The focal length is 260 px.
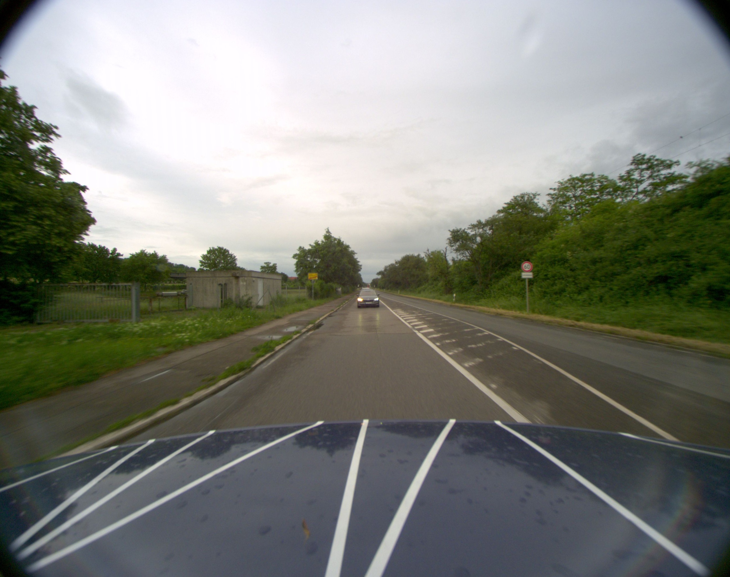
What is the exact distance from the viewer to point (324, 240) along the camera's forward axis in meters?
38.7

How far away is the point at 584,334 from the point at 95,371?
13.0 m

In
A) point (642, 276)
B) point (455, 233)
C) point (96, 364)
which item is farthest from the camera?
point (455, 233)

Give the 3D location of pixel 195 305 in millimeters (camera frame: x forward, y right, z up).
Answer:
(21305, -14202, -1167)

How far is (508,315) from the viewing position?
14.4 meters

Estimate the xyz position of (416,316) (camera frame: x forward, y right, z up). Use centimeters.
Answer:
(1345, 266, -132)

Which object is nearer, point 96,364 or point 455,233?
point 96,364

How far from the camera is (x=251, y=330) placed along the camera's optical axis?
10.1 m

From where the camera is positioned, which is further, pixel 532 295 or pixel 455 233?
pixel 455 233

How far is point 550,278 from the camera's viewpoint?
1714cm

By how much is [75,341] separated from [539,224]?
118ft

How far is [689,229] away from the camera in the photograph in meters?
11.2

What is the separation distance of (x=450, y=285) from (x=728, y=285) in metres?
26.4

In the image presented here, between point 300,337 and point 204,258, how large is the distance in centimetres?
8539

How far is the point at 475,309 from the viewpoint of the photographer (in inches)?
720

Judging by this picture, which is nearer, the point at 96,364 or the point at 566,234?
the point at 96,364

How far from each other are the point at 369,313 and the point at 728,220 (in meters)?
15.3

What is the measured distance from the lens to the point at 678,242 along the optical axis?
10623 millimetres

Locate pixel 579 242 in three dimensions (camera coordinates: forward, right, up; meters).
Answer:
(17.12, 14.25, 3.22)

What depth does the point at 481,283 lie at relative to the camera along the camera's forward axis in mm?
25244

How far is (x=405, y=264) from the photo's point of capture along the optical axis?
56300 mm

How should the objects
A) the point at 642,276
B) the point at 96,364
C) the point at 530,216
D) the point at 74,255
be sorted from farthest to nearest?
the point at 530,216, the point at 74,255, the point at 642,276, the point at 96,364

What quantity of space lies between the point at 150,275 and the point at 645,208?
270ft
